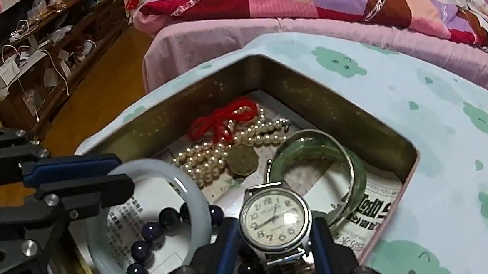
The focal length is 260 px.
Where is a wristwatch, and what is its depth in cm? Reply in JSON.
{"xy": [275, 217], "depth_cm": 12.1}
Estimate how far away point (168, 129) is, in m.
0.17
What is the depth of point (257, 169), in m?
0.18
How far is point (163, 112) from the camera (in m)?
0.16
